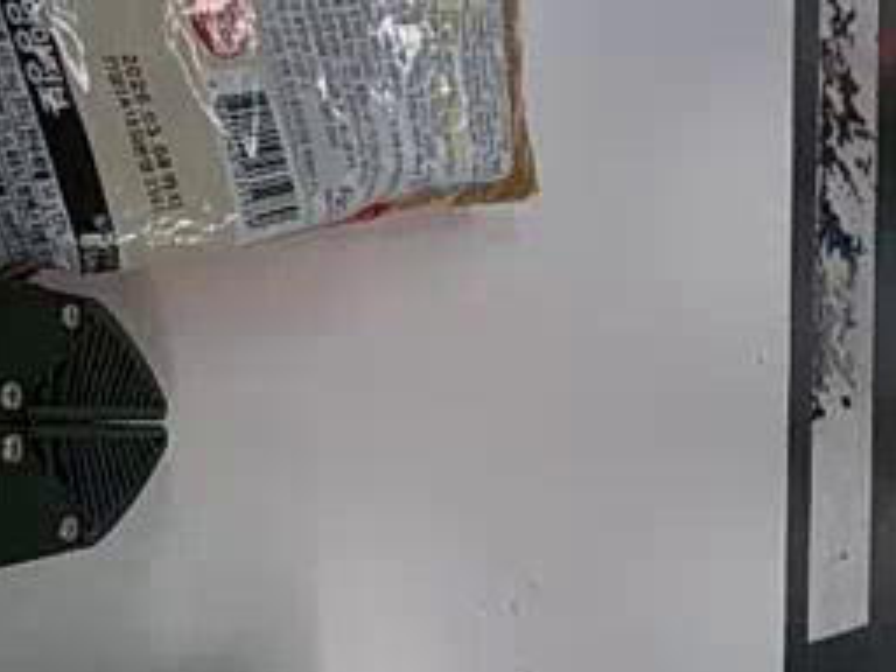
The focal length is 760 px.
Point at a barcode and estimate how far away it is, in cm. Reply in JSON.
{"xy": [267, 187], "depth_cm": 18.8}
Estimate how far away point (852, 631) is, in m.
2.25
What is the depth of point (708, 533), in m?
0.39
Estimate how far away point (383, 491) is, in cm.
26.1
